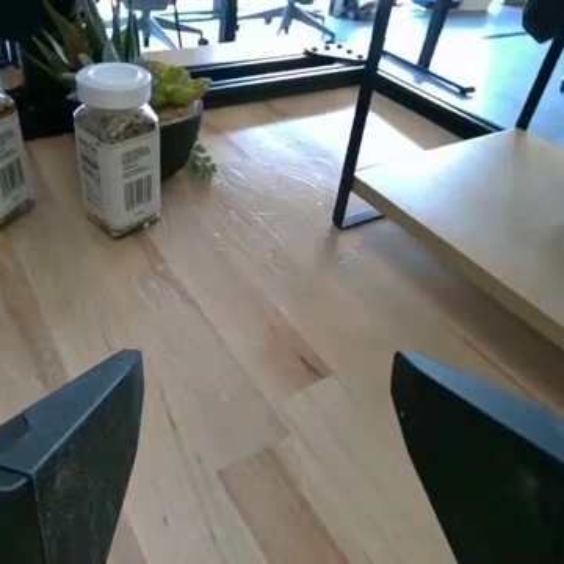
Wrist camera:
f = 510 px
**Question:** Once the photo is flipped top to bottom, which side of the frame holds the white lid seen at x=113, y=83, right or left?
**Answer:** Left.

**Question:** To drag the white lid toward the middle of the image, which side of it do you hold, right or left?
**Answer:** Right.

